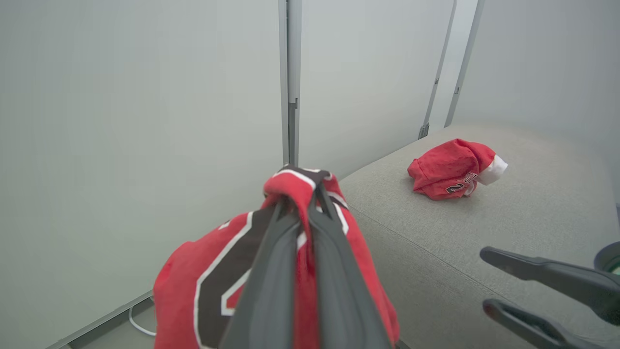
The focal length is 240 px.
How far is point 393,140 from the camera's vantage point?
51.33 inches

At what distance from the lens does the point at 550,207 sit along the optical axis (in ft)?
1.568

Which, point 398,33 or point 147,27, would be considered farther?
point 398,33

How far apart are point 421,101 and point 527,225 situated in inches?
41.86

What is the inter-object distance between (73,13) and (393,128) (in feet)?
3.990

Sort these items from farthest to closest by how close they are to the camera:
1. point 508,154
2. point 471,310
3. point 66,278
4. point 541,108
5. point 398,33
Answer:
point 541,108 > point 398,33 > point 508,154 > point 66,278 > point 471,310

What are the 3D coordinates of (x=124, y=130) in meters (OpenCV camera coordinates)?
(-0.368, -0.073, 0.458)

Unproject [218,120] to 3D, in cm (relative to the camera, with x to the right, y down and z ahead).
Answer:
(-23.0, -11.5, 59.0)

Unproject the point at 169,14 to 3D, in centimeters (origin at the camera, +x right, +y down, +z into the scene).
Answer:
(-27.1, -29.4, 44.3)

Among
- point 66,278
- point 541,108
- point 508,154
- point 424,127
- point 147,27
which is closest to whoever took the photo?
point 147,27

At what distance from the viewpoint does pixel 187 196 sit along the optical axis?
1.973 feet

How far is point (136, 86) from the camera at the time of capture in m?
0.447

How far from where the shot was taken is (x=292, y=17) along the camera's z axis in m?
0.635

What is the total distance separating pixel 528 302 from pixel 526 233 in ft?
0.455

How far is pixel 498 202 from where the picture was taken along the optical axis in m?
0.490

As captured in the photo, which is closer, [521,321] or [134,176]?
[521,321]

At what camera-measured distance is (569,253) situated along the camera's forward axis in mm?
375

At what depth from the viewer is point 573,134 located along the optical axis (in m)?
1.007

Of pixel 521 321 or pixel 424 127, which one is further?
pixel 424 127

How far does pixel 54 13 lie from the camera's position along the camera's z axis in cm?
33.4

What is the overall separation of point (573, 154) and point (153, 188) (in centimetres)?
127.0

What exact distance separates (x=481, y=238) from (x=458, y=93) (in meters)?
1.221

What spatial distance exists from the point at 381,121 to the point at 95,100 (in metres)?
1.040
